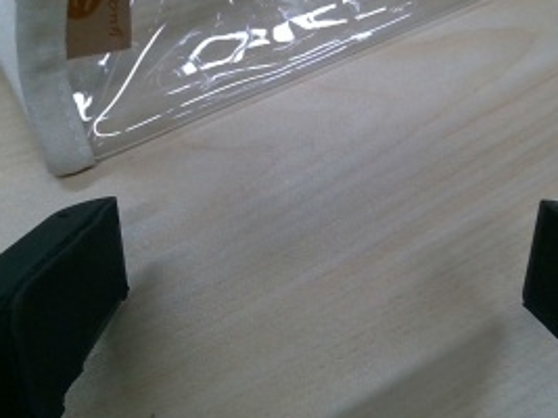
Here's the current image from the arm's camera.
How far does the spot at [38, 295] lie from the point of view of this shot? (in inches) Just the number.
2.6
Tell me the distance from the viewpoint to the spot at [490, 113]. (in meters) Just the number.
0.132
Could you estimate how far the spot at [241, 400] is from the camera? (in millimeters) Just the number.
98
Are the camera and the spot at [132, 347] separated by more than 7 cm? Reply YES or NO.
YES.
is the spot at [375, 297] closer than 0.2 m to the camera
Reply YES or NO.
YES.
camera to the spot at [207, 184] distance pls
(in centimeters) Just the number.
11.9
